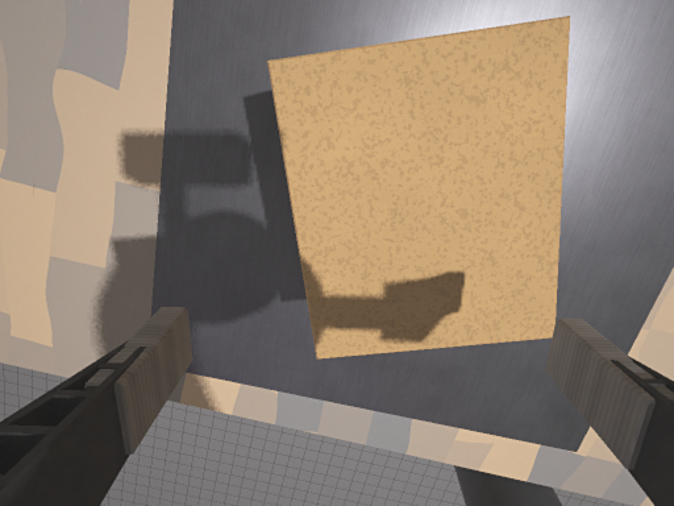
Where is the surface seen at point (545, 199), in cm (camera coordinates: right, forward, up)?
(8.2, 15.6, 2.1)

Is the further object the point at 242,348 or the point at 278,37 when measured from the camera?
the point at 242,348

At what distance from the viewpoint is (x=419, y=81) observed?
5.69 inches

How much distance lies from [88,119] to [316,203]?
0.175m

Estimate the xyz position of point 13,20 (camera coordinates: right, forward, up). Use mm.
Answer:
(-184, 225, 132)

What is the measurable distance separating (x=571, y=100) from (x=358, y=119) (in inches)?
5.96

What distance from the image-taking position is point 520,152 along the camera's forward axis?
0.151 meters

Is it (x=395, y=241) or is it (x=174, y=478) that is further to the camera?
(x=174, y=478)

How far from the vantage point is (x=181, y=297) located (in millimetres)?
274

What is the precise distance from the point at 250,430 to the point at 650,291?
3.537ft

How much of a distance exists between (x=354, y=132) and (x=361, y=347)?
0.094 m

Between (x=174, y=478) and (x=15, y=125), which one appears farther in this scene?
(x=174, y=478)

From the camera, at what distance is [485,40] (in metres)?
0.140

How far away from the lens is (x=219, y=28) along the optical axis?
0.221 metres

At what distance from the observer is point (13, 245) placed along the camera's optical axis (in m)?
0.269

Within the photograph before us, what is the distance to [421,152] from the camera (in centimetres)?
15.2

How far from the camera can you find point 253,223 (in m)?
0.255
